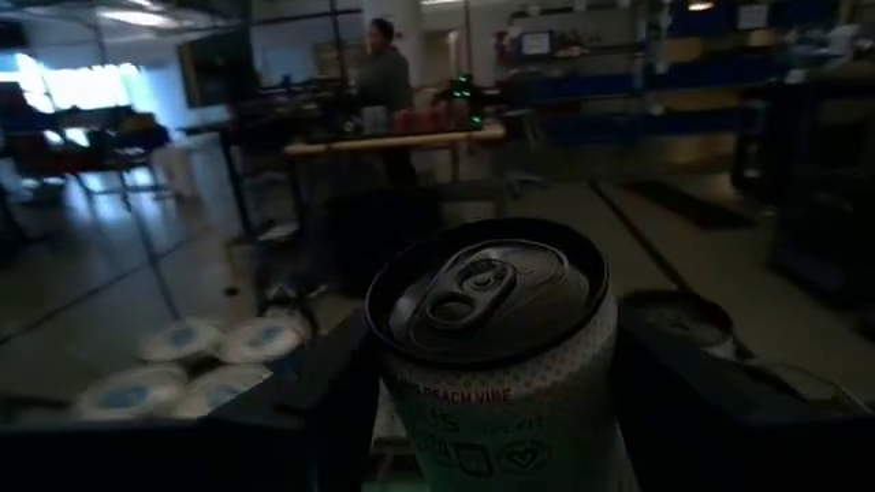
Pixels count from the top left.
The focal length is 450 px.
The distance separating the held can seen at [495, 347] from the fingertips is 1.1 in.
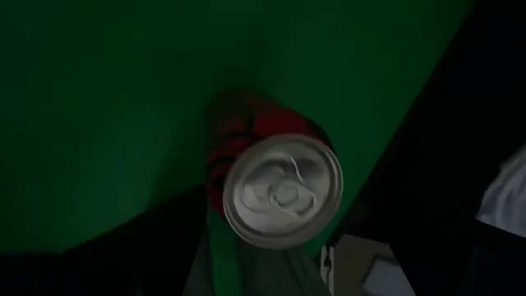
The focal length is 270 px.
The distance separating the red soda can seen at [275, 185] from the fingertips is 0.3 in.
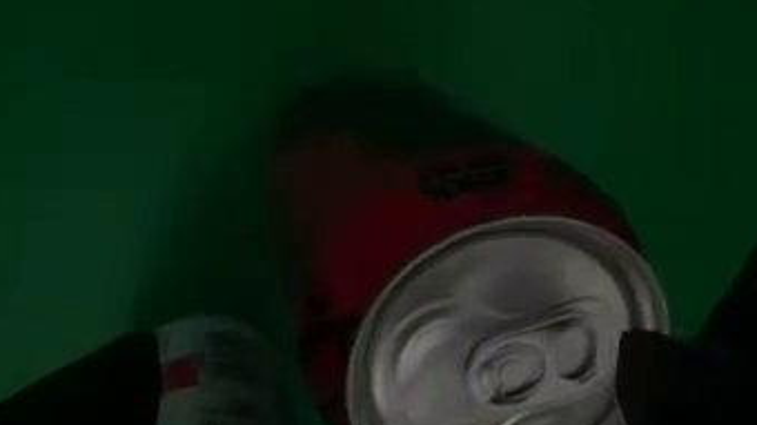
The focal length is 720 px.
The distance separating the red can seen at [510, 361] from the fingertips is 0.9 in.
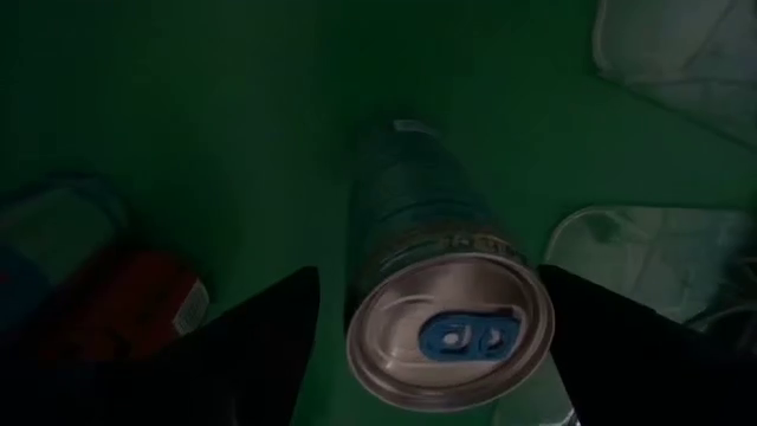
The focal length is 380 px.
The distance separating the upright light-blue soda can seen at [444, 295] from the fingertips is 0.9 in.
